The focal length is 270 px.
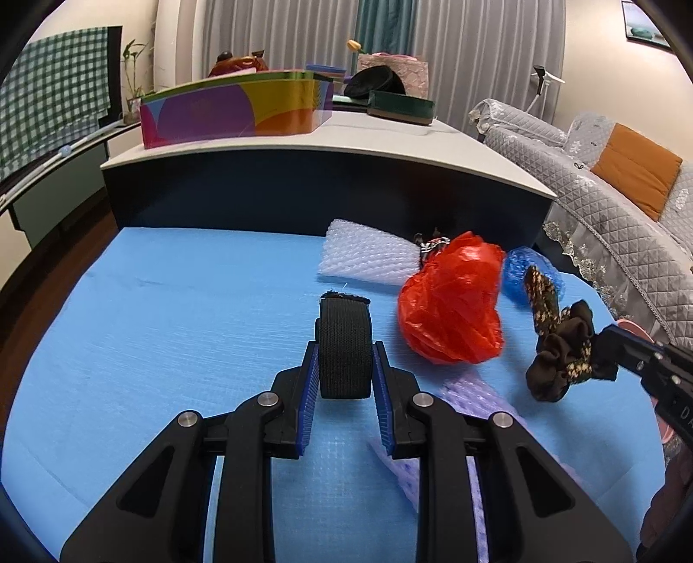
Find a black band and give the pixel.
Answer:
[345,347]

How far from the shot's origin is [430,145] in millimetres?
286

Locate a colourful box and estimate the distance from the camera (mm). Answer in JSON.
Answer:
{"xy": [236, 108], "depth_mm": 225}

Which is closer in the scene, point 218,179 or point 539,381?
point 539,381

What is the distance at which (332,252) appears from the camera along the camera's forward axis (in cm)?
23.4

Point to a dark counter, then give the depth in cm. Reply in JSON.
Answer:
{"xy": [325, 191], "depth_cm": 25.2}

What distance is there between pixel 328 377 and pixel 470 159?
11.19 inches

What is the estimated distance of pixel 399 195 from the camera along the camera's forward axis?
0.820 ft

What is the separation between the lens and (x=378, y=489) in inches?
4.50

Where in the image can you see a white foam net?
(368, 258)

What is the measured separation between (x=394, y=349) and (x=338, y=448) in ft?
0.271

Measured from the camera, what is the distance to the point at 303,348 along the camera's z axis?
0.181m

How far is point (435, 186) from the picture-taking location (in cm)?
24.0

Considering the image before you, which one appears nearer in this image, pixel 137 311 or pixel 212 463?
pixel 212 463

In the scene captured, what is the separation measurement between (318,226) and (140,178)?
0.239 m

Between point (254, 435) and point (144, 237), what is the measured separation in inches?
12.76

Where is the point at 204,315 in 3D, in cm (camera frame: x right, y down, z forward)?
(-11.5, 2.7, 19.2)

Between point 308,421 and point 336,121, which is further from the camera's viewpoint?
point 336,121

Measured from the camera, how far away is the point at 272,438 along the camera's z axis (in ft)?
0.212

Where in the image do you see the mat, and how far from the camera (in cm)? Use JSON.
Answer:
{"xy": [173, 312], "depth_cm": 18.9}

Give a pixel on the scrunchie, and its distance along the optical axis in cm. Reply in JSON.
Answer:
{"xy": [563, 351], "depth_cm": 12.3}

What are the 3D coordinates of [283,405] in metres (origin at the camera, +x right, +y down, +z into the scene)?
(-0.020, 0.039, 0.076)

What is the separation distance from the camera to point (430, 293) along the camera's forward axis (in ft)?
0.498
